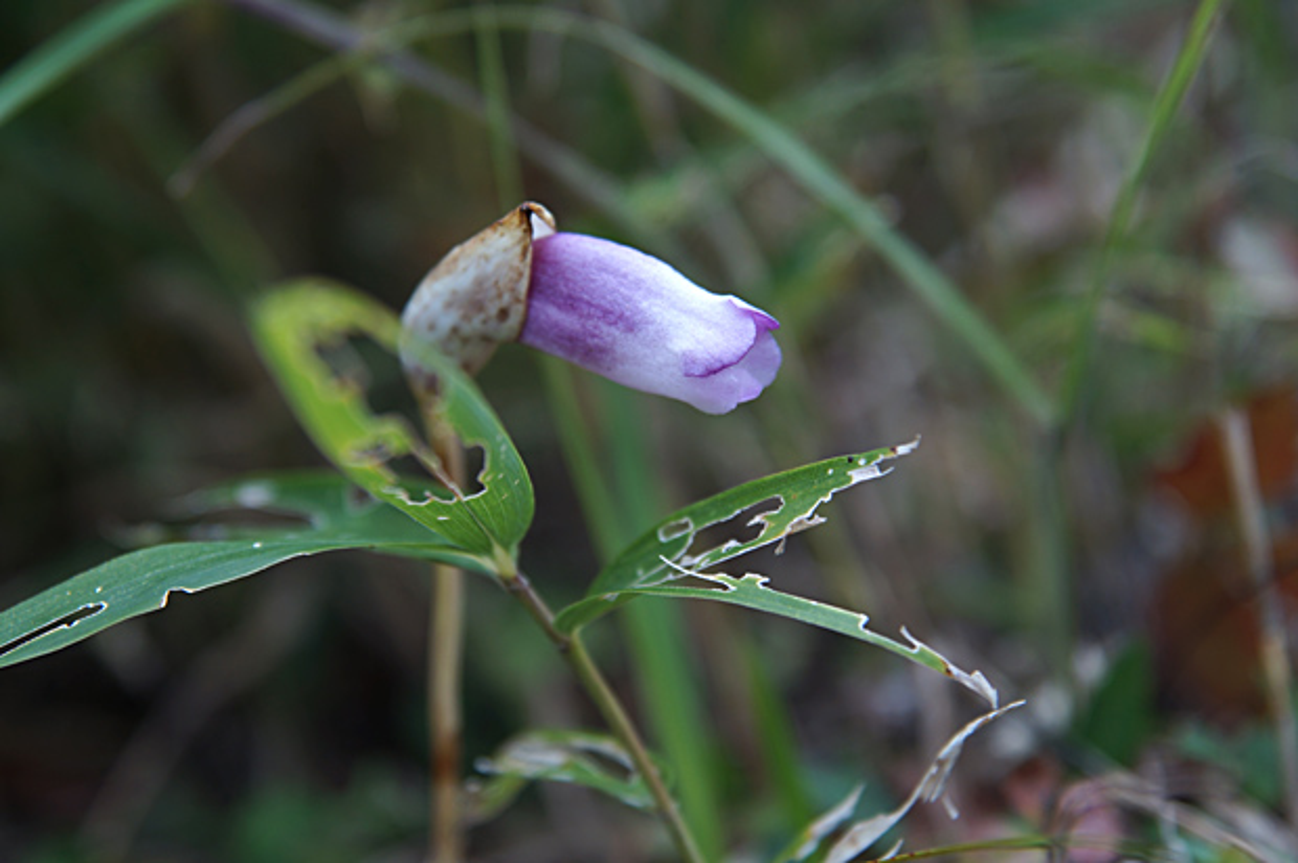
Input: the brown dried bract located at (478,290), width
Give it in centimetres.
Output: Around 1.1 centimetres across.
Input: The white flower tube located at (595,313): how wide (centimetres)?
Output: 1.2 centimetres wide.
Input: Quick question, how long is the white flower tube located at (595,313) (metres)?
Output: Estimated 0.035 metres.
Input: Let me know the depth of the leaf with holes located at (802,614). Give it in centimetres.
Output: 12.8 centimetres.
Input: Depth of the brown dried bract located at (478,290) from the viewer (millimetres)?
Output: I'd estimate 158 millimetres.
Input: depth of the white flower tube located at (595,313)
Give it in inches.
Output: It's roughly 5.9 inches from the lens.
